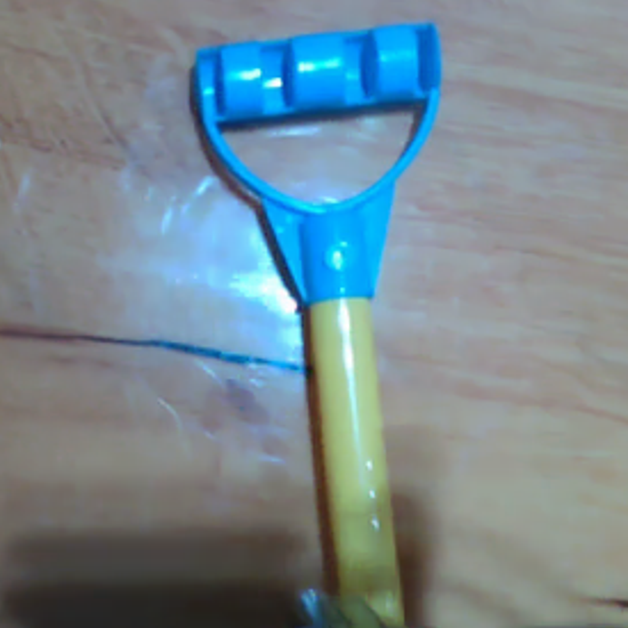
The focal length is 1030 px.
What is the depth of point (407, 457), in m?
0.344
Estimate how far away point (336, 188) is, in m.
0.345
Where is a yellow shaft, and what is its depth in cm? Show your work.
Pixel: (343, 355)
Endpoints: (323, 468), (384, 461)
Apparent span = √((384 - 323)² + (468 - 461)²) = 61 px
Actual span ≈ 1.9 cm
Depth = focal length × actual span / apparent span = 1030 × 1.9 / 61 = 32.1 cm
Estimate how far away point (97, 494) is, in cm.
34.6
